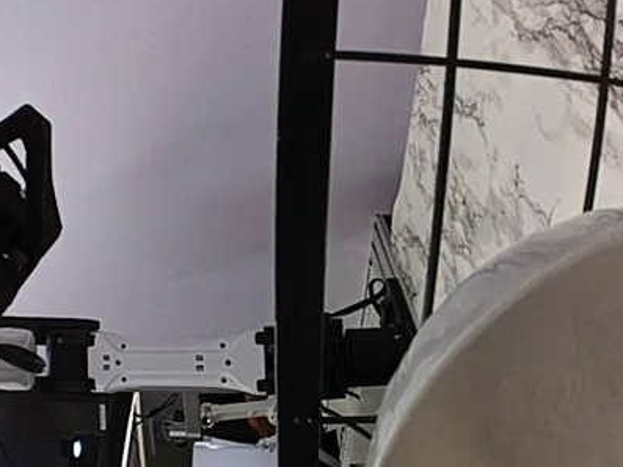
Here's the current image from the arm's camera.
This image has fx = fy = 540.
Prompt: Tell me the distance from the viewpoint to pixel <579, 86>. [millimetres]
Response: Roughly 249 mm from the viewpoint.

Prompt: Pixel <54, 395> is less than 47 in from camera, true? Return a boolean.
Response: true

